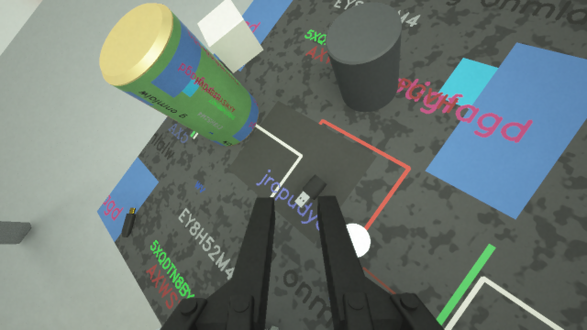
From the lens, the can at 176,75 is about 161mm away.
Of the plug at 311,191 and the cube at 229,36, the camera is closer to the plug.
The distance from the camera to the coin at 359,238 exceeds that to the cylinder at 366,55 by 31mm.
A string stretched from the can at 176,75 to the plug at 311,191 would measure 132mm.
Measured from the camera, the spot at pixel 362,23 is 160mm away.
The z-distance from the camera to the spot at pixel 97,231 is 1319mm.
